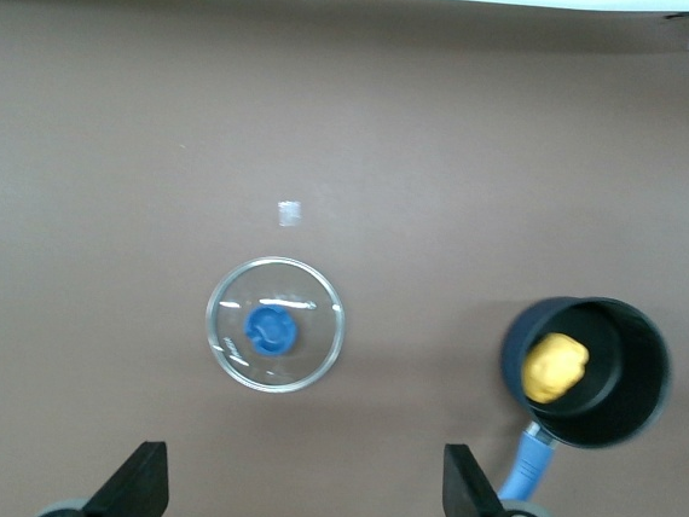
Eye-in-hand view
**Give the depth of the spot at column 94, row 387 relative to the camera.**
593 mm

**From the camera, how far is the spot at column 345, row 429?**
594 mm

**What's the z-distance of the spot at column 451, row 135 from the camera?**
596 mm

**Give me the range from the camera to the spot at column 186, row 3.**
593 mm

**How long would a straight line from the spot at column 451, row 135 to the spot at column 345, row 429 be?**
397 mm

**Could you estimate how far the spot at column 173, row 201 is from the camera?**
594 mm

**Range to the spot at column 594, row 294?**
596 mm

